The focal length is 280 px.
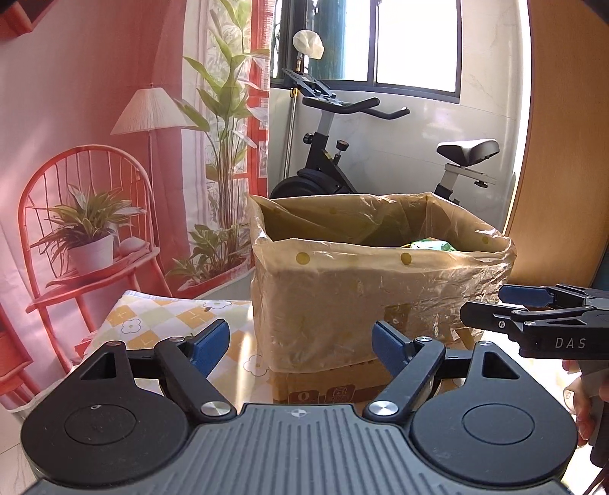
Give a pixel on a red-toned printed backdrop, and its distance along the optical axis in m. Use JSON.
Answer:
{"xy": [95, 152], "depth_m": 0.525}

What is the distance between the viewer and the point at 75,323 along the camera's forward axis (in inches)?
23.44

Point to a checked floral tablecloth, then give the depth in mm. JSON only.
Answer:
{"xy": [160, 324], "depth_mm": 449}

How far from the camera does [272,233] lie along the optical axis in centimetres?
39.2

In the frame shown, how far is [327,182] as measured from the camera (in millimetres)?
1204

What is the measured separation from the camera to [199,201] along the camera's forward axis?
2.835ft

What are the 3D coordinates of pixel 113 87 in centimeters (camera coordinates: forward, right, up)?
(49.0, -45.3, 41.6)

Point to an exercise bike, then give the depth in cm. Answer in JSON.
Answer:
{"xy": [320, 155], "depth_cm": 118.4}

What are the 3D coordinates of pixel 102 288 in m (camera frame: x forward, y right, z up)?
(0.648, -0.547, -0.085)

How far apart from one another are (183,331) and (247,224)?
681mm

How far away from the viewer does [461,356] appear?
86 mm

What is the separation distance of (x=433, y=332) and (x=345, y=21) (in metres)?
1.747

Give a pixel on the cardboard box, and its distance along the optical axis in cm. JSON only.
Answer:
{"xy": [327, 388], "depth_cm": 30.1}

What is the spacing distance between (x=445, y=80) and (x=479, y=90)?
0.227 meters

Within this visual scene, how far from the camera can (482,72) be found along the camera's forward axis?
0.833 meters

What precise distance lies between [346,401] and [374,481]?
0.321 metres

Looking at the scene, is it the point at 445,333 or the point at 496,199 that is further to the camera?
the point at 496,199

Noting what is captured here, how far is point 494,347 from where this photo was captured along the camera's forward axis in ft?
0.264

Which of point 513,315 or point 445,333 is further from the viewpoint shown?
point 445,333

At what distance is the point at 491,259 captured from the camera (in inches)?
9.71
